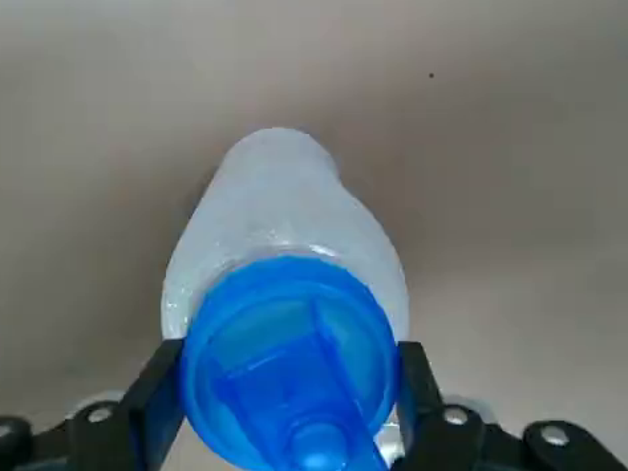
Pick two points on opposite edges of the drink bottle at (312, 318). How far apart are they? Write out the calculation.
Physical size ≈ 8.0 cm
Endpoints: (163, 295), (407, 333)
Size in the image = √((407 − 163)² + (333 − 295)²) = 247 px
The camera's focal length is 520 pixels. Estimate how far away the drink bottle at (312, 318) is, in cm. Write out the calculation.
Distance from the camera = focal length × physical size ÷ size in the image = 520 × 8.0 ÷ 247 = 16.8 cm
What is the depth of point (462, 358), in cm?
44.0
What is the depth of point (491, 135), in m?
0.384
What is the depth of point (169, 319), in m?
0.161
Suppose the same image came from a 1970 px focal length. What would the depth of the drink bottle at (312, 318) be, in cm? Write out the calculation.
Distance from the camera = focal length × physical size ÷ size in the image = 1970 × 8.0 ÷ 247 = 63.8 cm
